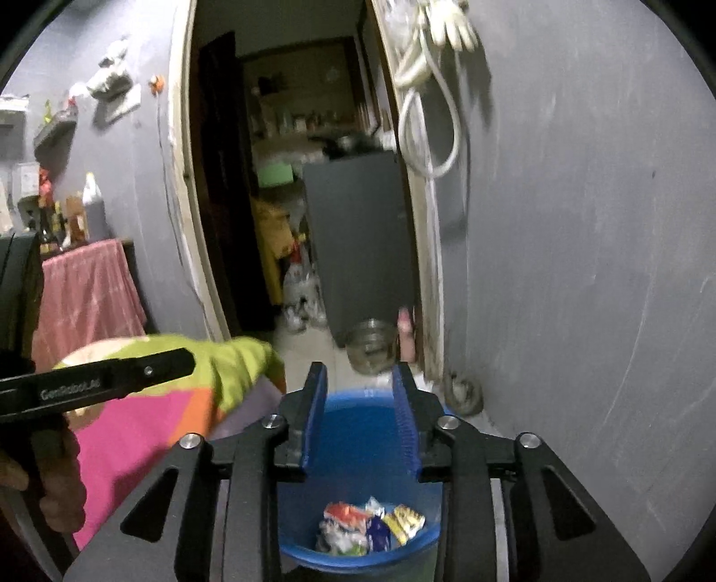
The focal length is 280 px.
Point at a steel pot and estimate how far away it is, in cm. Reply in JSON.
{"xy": [371, 344], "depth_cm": 107.1}
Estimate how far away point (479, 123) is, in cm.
52.7
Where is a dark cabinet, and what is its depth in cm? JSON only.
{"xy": [362, 241], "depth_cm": 113.5}
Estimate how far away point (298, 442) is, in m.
0.07
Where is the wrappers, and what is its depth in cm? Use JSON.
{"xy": [371, 528], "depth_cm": 35.6}
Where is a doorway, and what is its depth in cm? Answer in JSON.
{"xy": [313, 201], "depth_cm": 105.0}
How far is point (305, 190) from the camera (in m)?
1.04
